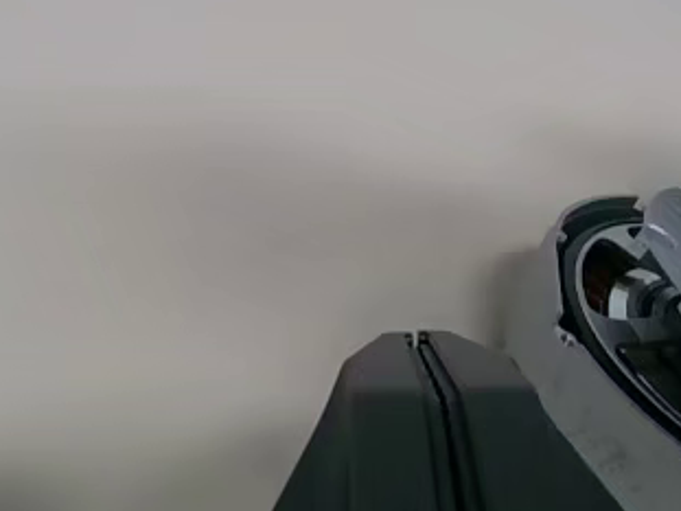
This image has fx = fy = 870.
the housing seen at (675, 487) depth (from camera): 13.9 centimetres
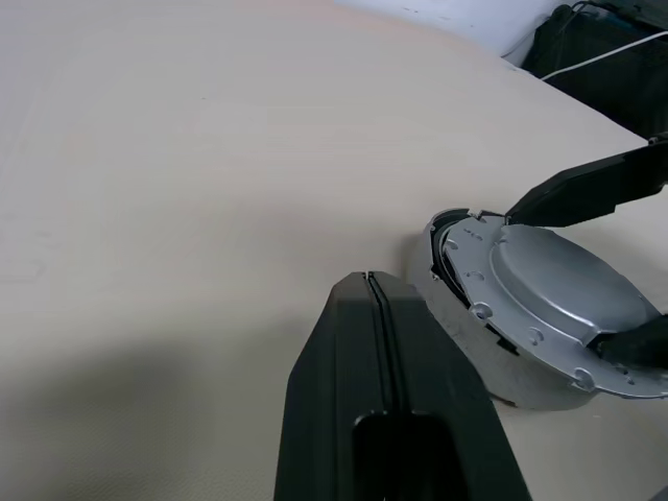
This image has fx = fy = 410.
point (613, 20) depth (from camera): 82.2 centimetres
